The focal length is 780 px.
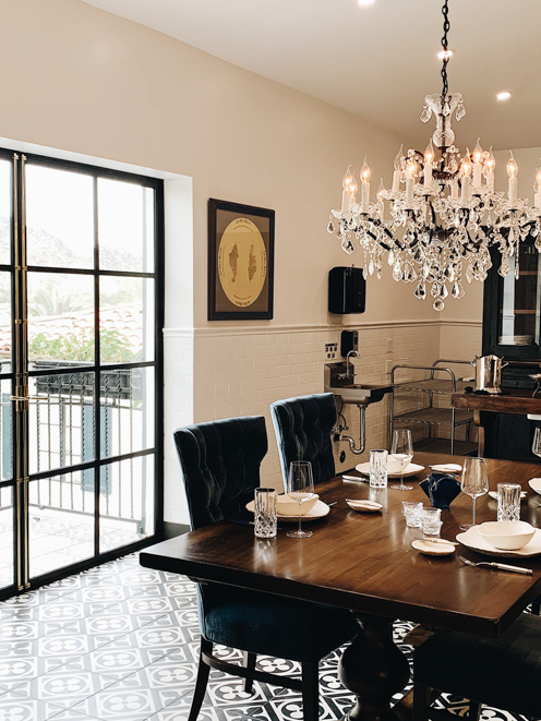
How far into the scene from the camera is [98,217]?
4.31 meters

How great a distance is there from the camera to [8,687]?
2938mm

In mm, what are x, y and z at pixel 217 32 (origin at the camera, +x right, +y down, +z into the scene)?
(-289, -1798, 4313)

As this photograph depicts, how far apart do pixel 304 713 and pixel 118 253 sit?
2.86 meters

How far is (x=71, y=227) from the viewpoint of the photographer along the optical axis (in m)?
4.14

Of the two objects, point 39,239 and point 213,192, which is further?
point 213,192

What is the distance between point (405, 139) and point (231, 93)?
2.77 meters

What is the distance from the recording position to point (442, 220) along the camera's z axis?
2754 millimetres

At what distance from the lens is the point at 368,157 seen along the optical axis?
6.56 metres

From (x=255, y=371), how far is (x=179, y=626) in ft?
6.76

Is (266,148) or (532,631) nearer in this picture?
(532,631)

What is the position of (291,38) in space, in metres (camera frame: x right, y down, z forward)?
(0.12, -1.81, 4.43)

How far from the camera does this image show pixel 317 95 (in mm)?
5654

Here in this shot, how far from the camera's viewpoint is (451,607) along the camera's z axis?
1.87m

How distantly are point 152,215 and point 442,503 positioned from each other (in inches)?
110

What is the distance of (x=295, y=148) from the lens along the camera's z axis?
5.54m

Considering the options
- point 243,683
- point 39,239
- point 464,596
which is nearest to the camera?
point 464,596

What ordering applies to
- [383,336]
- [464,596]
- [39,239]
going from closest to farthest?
[464,596]
[39,239]
[383,336]

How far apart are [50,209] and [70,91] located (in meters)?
0.60

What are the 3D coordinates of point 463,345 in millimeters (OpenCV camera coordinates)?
(1962, -156, 7969)

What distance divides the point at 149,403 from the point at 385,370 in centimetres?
290

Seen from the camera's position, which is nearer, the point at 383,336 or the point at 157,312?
the point at 157,312

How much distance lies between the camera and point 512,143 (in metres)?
7.25
